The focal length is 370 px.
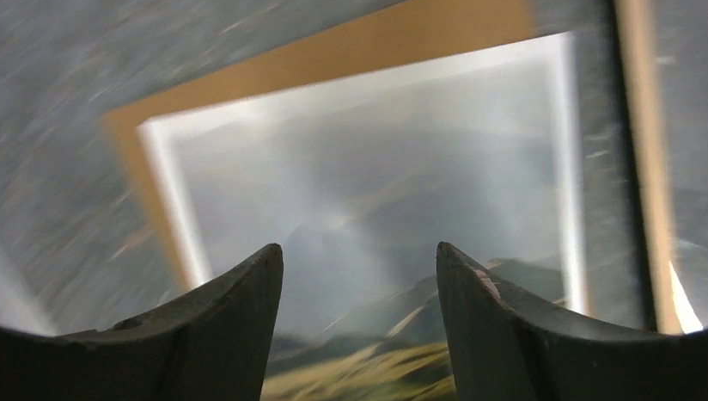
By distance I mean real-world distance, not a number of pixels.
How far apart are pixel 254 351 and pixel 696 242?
33.8 cm

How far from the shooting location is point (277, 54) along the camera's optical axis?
25.6 cm

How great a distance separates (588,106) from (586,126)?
0.54 inches

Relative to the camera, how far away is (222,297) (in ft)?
0.295

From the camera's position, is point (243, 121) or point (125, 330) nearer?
point (125, 330)

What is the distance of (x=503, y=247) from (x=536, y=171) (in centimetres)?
6.1

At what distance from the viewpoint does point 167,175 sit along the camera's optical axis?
27.6cm

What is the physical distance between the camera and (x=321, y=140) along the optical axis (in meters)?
0.267

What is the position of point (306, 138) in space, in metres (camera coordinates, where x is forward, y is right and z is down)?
(0.267, -0.034, -0.044)

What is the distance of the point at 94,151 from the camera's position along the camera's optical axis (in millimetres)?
275

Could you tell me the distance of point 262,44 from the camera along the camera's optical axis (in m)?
0.256

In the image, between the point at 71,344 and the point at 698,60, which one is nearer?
the point at 71,344

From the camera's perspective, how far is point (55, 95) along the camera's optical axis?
0.268 meters

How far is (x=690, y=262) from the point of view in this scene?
0.920 ft

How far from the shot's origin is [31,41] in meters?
0.260

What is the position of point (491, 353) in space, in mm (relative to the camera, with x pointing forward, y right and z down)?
(84, 32, 35)

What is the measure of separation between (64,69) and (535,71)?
0.329 metres

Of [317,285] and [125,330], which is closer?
[125,330]

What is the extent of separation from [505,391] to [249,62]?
24.9 centimetres

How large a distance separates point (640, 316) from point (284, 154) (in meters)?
0.309

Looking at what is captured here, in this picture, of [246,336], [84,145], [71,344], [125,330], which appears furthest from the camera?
[84,145]

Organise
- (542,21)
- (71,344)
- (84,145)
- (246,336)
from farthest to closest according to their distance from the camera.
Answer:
(84,145) → (542,21) → (246,336) → (71,344)

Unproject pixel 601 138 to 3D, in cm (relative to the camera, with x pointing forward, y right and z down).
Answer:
(26.2, 17.9, -4.5)
